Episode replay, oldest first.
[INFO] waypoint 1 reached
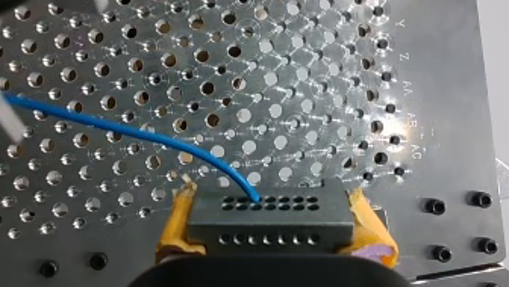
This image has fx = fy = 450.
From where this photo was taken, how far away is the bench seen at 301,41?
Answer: 11.0 inches.
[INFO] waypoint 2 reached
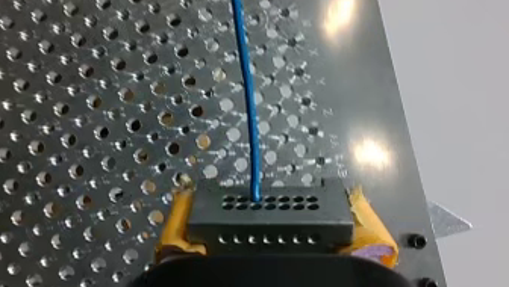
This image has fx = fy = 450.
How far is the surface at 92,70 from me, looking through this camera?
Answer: 11.4 inches.
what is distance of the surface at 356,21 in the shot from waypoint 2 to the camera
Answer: 11.7 inches.
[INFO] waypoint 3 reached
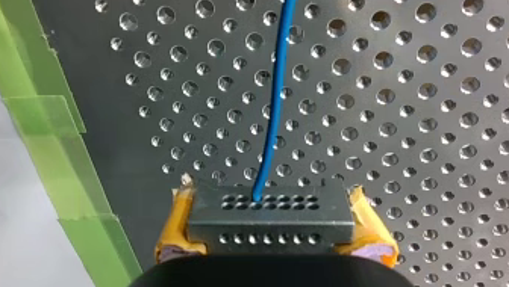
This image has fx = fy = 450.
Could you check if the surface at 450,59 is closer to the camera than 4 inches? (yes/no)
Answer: No.
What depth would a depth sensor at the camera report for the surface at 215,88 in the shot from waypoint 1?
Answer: 11.0 inches.
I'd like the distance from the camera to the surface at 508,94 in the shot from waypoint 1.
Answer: 11.6 inches.
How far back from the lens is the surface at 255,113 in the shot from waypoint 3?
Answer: 9.8 inches.
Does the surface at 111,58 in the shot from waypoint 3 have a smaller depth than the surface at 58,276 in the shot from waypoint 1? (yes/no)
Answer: Yes.
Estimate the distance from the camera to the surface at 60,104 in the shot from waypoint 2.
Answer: 11.3 inches.
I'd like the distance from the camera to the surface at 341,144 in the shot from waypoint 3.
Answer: 9.9 inches.
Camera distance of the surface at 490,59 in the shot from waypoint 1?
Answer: 11.5 inches.
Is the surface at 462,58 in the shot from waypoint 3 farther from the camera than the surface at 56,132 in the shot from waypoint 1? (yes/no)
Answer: No.
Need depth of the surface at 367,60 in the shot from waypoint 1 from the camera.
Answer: 11.0 inches.
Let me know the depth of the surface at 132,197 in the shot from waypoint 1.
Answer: 11.2 inches.
